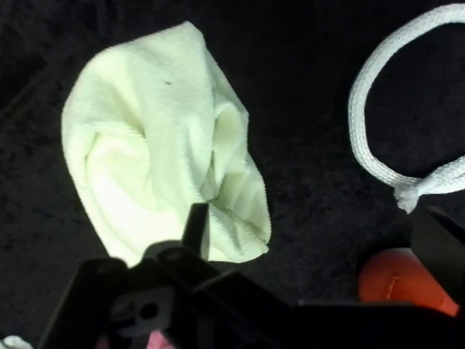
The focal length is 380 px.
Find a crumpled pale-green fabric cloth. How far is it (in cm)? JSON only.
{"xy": [166, 141], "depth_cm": 26.8}
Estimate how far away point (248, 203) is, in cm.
32.3
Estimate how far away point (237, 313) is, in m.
0.083
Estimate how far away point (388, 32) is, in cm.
31.1
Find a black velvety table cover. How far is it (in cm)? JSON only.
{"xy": [307, 104], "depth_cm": 32.8}
